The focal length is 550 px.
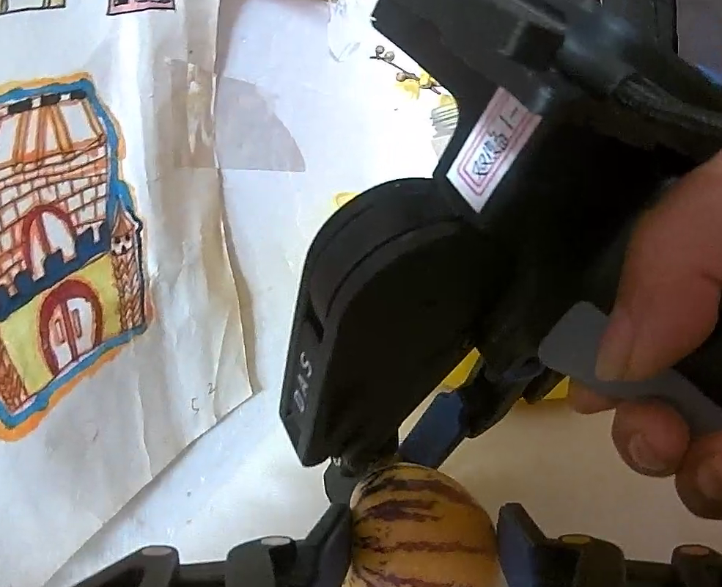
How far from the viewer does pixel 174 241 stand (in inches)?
8.26

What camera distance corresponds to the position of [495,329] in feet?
0.417

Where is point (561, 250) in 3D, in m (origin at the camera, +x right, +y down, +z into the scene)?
(0.041, -0.010, 0.106)

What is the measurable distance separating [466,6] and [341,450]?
120 millimetres

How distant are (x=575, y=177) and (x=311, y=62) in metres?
0.247

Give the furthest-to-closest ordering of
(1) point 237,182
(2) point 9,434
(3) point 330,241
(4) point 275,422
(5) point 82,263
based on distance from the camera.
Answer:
(4) point 275,422
(1) point 237,182
(5) point 82,263
(2) point 9,434
(3) point 330,241

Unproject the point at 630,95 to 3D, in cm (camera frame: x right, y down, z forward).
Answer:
(3.4, -2.8, 6.2)

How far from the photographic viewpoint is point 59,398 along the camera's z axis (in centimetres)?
15.7

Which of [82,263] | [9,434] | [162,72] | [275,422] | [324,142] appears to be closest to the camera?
[9,434]

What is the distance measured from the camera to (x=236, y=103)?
24.6 centimetres

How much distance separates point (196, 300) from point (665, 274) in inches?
7.38

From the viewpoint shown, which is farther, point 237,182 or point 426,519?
point 237,182

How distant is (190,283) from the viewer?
220mm

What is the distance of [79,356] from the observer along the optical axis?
0.543 feet

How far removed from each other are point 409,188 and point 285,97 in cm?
20.0

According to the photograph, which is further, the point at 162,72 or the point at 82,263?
the point at 162,72

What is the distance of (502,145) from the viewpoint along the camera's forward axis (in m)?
0.092

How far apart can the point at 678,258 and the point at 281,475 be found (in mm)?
204

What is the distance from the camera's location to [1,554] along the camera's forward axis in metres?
0.126

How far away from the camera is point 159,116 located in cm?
19.6

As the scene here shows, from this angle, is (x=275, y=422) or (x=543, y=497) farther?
(x=275, y=422)

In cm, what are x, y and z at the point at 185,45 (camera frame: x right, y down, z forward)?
(-7.4, -10.5, 20.3)

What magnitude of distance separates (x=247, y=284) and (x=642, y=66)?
218 millimetres
